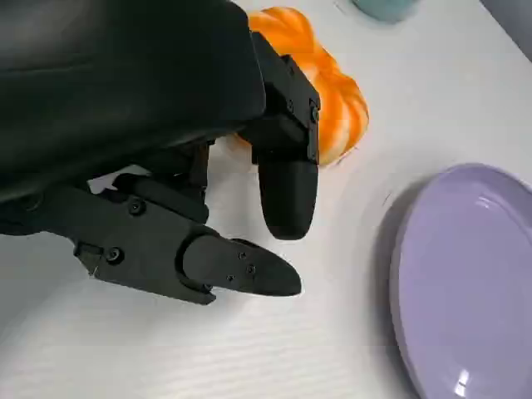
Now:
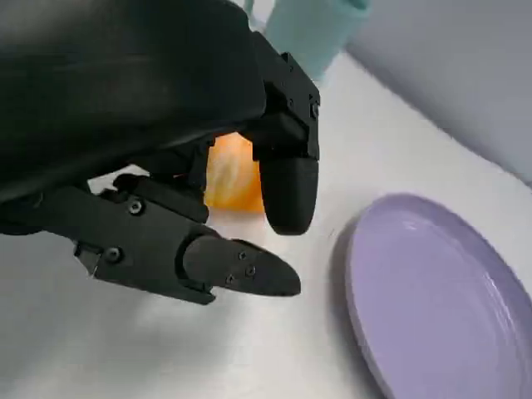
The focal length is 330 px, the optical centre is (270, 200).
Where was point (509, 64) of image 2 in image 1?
out of view
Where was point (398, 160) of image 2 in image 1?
[482, 119]
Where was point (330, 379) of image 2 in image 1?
[357, 351]
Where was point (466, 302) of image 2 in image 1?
[523, 294]
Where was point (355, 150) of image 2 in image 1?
[432, 103]
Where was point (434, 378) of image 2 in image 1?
[466, 366]
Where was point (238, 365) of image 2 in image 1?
[267, 324]
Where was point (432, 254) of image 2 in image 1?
[497, 237]
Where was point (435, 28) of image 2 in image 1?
out of view
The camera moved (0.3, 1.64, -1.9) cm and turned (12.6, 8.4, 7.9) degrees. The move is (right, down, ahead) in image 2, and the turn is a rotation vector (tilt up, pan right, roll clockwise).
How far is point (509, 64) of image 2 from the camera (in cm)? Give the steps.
Match in image 1: out of view, so can't triangulate
Depth ≈ 40.4 cm
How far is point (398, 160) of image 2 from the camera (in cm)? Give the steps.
Match in image 1: (482, 119)
Lens distortion: small
Without the rotation = (482, 119) rotated by (-12.6, -8.4, -7.9) degrees = (407, 174)
Disparity in y = 174 - 160 = 14 px
Pixels from centre = 174 - 200 = -26 px
Depth = (focal length · move down - pixels from centre · move ahead) / disparity = (330 · 1.64 - (-26) · (-1.9)) / 14 = (541.2 - 49.4) / 14 = 491.8 / 14 = 35.1 cm
